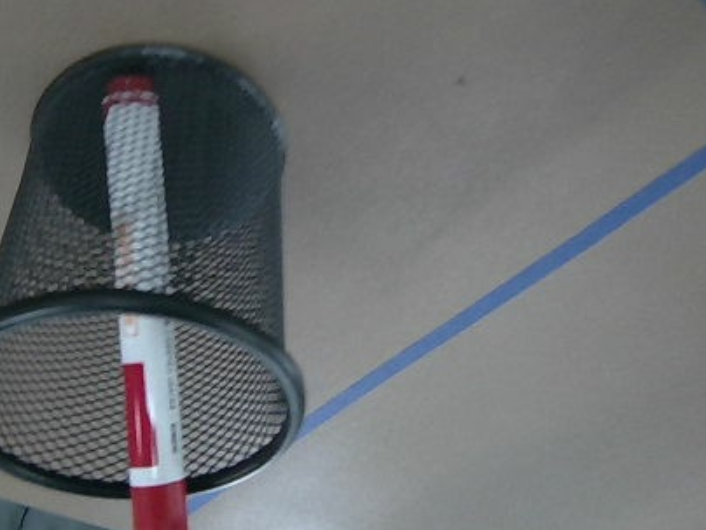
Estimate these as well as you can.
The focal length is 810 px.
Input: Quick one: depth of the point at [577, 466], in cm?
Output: 46.8 cm
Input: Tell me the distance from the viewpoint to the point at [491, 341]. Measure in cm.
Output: 36.8 cm
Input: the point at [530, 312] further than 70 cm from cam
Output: no
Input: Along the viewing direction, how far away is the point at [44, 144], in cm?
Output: 23.8 cm
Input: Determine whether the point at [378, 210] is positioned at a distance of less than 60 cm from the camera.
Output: yes
